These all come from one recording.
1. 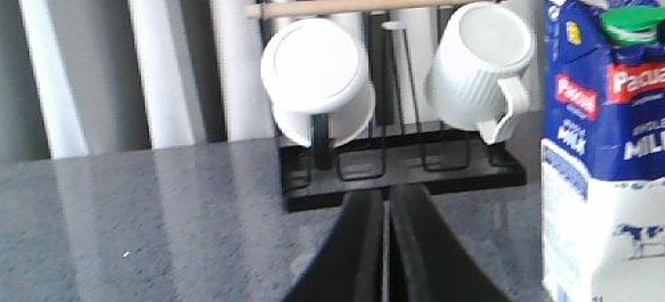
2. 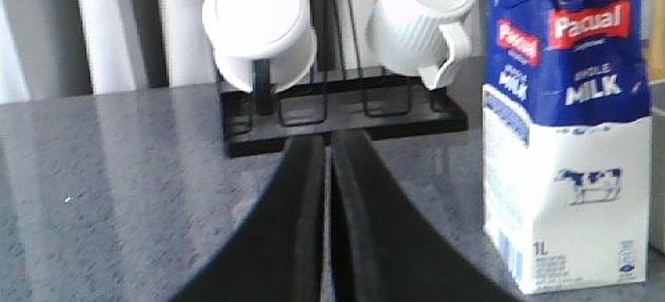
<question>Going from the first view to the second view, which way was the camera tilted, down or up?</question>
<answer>Down</answer>
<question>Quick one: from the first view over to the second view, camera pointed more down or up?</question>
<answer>Down</answer>
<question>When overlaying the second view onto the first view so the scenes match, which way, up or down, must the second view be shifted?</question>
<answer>Down</answer>
